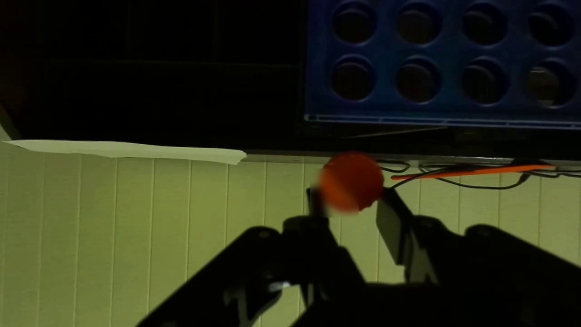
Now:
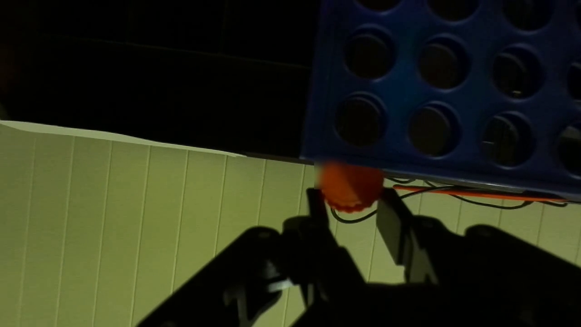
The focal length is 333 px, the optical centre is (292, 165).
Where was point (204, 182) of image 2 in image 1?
[208, 193]
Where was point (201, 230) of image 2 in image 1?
[209, 240]
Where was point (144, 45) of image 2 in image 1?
[142, 60]
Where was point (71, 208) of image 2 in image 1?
[81, 230]
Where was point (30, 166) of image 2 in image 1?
[40, 192]
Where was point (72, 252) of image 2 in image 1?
[84, 273]
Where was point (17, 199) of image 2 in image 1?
[28, 225]
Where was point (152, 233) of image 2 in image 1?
[161, 247]
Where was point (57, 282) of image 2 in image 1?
[71, 304]
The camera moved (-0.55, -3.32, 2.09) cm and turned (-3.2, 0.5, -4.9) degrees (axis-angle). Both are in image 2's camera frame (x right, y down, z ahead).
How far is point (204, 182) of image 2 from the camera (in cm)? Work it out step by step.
Same point in image 1: (208, 193)
Lens distortion: small
Corrected for the turn = (208, 193) rotated by (3.2, -0.5, 4.9) degrees = (204, 167)
Parallax in y = 167 − 182 = -15 px
Pixels from centre = 167 − 165 = 2 px
Depth = (focal length × move down − pixels from centre × move ahead) / parallax = (333 × (-3.32) − 2 × 2.09) / (-15) = (-1105.56 − 4.18) / (-15) = -1109.74 / (-15) = 74.0 cm
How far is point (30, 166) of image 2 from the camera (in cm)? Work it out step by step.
Same point in image 1: (40, 192)
Lens distortion: small
Corrected for the turn = (40, 192) rotated by (3.2, -0.5, 4.9) degrees = (35, 152)
Parallax in y = 152 − 166 = -14 px
Pixels from centre = 152 − 165 = -13 px
Depth = (focal length × move down − pixels from centre × move ahead) / parallax = (333 × (-3.32) − (-13) × 2.09) / (-14) = (-1105.56 − (-27.17)) / (-14) = -1078.39 / (-14) = 77.0 cm
